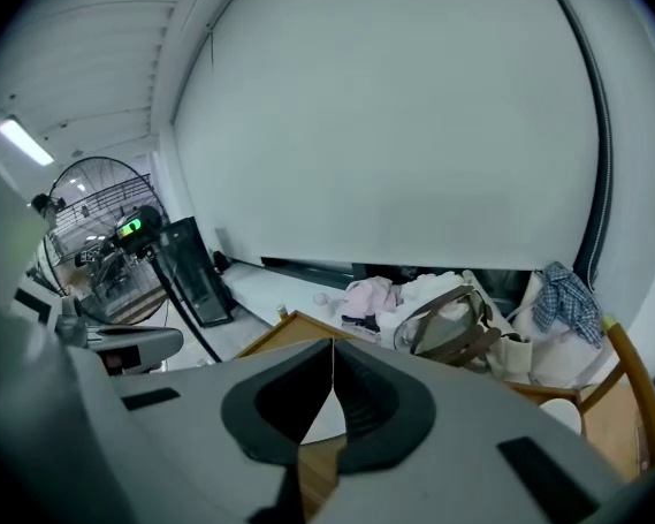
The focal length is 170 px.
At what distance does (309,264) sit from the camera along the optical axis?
4.294 feet

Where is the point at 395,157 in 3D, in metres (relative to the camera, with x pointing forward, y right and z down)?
(0.467, 0.209, -0.327)

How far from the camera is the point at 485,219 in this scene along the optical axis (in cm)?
40.4

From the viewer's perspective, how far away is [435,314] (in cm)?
44.6

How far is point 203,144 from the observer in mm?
1016

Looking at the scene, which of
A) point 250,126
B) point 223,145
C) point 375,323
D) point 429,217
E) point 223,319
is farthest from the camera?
point 223,319

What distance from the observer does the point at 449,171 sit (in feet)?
1.315

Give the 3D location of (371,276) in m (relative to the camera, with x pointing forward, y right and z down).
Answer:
(0.793, 0.204, 0.071)

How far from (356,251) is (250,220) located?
761 mm

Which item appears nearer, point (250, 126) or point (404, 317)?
point (404, 317)

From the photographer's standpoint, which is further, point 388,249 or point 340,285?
point 340,285

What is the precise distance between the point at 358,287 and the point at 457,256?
41.6 centimetres

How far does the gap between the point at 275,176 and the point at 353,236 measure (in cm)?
48.6

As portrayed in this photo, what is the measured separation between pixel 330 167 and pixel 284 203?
32.5 centimetres

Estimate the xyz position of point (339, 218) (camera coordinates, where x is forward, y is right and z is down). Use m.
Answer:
(0.697, 0.047, -0.180)

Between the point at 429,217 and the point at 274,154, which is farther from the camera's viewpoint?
the point at 274,154

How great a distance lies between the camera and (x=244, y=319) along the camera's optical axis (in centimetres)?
153.2

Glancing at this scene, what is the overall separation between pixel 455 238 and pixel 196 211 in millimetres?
2373

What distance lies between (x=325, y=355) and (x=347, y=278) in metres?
0.954

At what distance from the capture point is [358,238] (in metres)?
0.697

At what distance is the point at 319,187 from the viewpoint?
675mm

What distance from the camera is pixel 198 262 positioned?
1.348 m

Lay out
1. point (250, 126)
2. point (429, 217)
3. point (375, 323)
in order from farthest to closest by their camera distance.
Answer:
point (250, 126) > point (375, 323) > point (429, 217)
